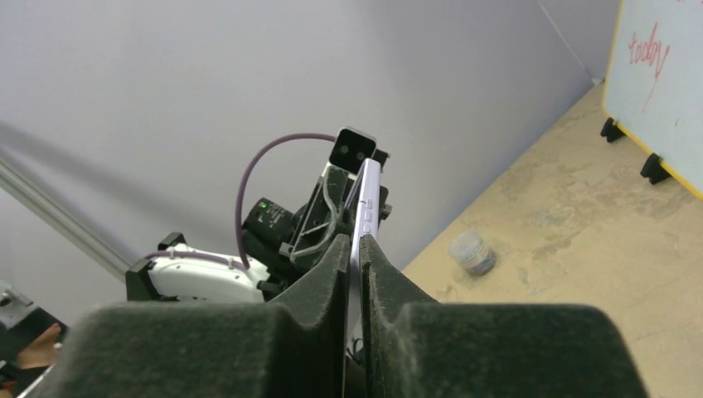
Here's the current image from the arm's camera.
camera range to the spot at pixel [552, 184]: 62.0 centimeters
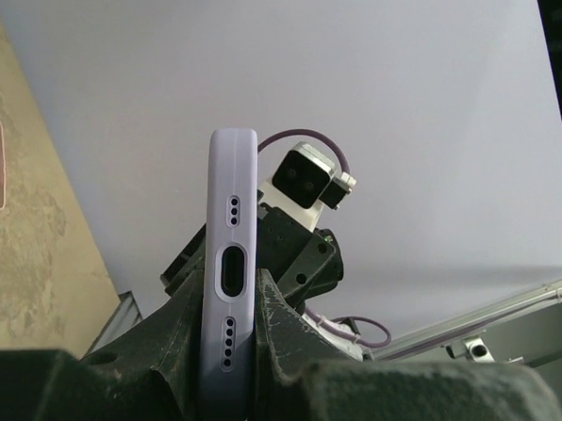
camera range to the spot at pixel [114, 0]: 69.1 centimeters
